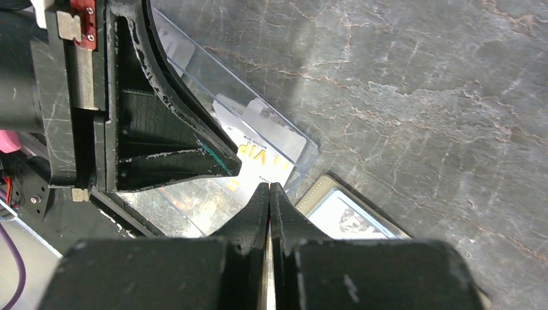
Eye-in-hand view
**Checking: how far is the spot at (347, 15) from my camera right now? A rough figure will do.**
About 19 cm

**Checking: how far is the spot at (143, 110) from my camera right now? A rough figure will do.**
About 15 cm

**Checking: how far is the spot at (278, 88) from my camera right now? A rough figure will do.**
About 22 cm

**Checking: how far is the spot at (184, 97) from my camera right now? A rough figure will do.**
About 17 cm

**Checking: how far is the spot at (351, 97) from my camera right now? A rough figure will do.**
About 21 cm

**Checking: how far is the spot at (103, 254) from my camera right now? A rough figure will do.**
About 3 cm

